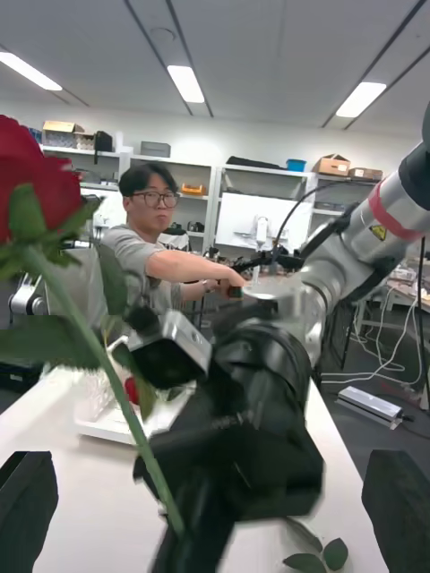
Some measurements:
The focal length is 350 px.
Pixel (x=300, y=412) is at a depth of 24.3 cm.
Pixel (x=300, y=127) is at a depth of 539.7 cm.
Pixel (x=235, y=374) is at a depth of 25.2 cm.
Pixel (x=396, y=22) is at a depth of 286.8 cm.
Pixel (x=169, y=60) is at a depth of 386.1 cm.
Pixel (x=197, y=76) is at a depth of 419.9 cm.
